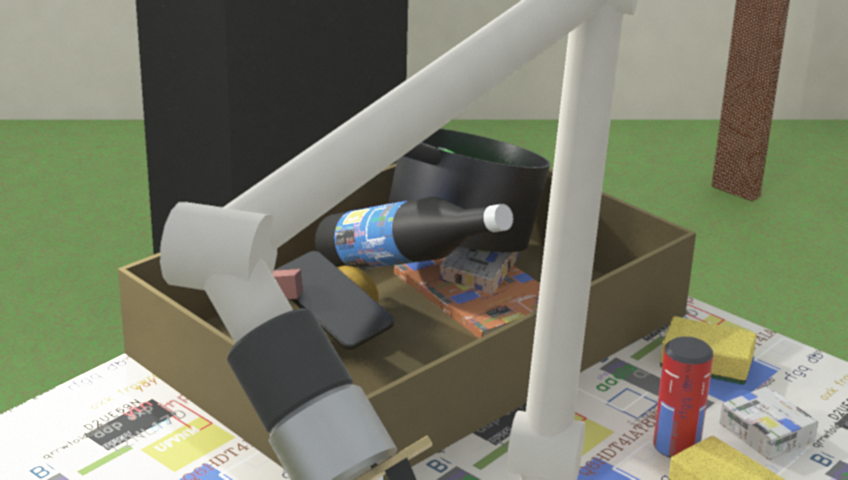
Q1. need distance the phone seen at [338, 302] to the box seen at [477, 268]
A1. 0.23 metres.

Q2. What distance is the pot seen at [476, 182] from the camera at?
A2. 1.83 metres.

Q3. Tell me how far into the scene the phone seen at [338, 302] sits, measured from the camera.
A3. 1.76 metres.

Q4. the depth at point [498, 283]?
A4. 1.91 metres.

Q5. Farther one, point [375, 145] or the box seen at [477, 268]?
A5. The box seen at [477, 268].

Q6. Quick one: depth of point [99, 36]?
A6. 4.40 metres.

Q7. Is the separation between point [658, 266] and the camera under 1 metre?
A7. No.

